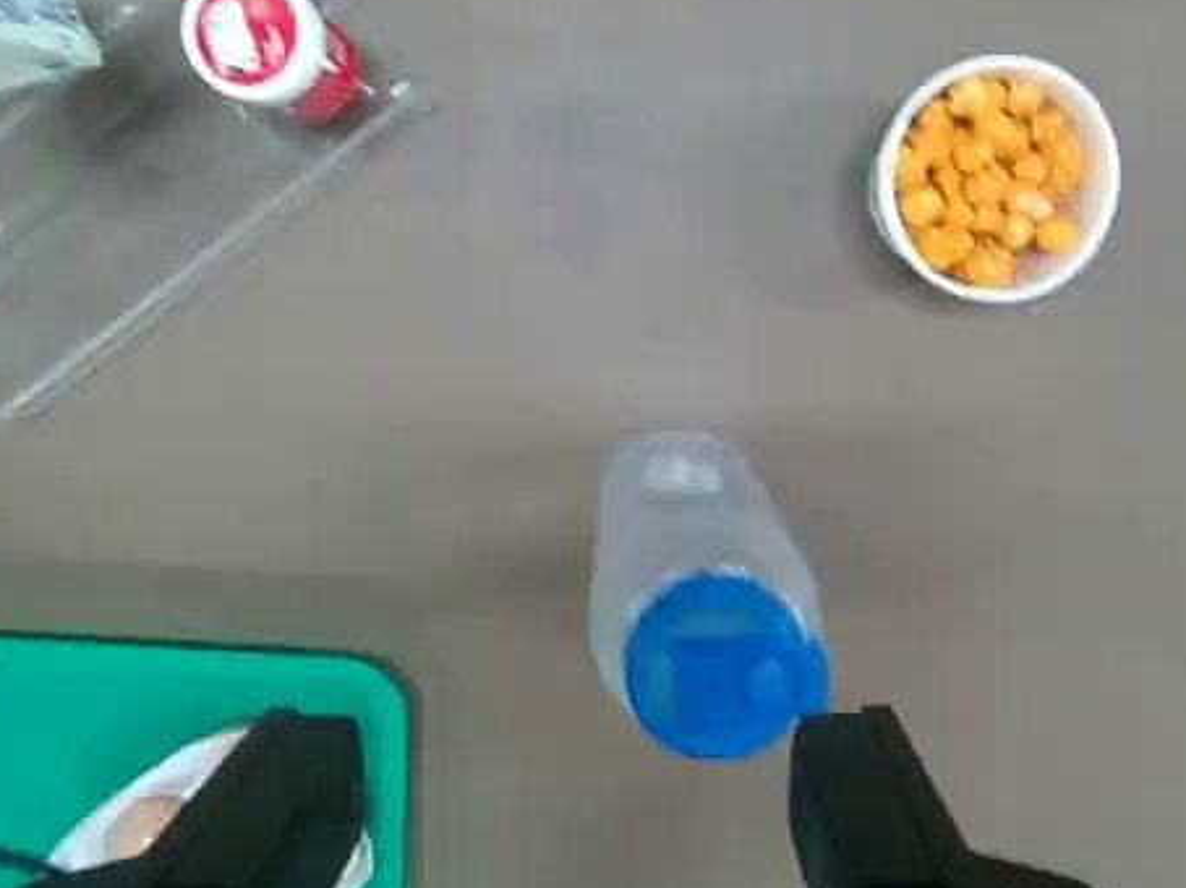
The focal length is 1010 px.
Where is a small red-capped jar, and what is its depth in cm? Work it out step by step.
Position in the image: (259, 45)
Edges: (227, 97), (312, 5)
Size in the image = √((312 − 227)² + (97 − 5)²) = 125 px
Real size ≈ 5.3 cm
Distance from the camera = focal length × real size / size in the image = 1010 × 5.3 / 125 = 42.8 cm
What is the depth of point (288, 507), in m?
0.574
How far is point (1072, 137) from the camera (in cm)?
49.7
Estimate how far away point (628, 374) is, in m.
0.568
